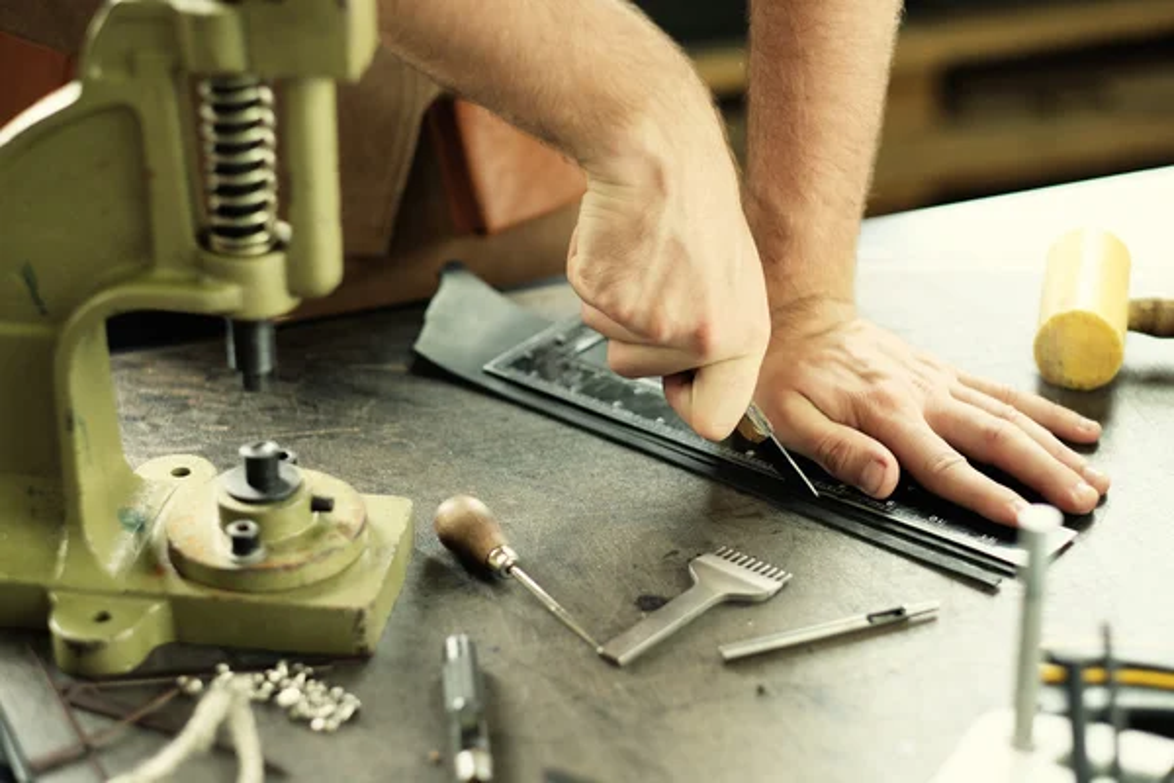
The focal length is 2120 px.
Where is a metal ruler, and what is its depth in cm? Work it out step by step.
Position in the image: (648, 414)
Endpoints: (501, 355), (1024, 560)
Size in pixels = √((1024 − 501)² + (560 − 355)²) = 562 px
True size ≈ 28.5 cm
Depth = focal length × true size ÷ size in pixels = 2120 × 28.5 ÷ 562 = 107.5 cm
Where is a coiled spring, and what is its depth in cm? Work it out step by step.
Position in the image: (239, 165)
Endpoints: (233, 77), (245, 255)
Size in pixels = √((245 − 233)² + (255 − 77)²) = 178 px
True size ≈ 6.8 cm
Depth = focal length × true size ÷ size in pixels = 2120 × 6.8 ÷ 178 = 81.0 cm
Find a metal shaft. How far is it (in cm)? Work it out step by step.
Position in the image: (1032, 615)
Endpoints: (1022, 748), (1039, 504)
Size in pixels = √((1039 − 1022)² + (748 − 504)²) = 245 px
True size ≈ 9.0 cm
Depth = focal length × true size ÷ size in pixels = 2120 × 9.0 ÷ 245 = 77.9 cm
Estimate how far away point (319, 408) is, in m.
1.08
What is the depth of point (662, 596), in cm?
92.3
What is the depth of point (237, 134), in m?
0.80
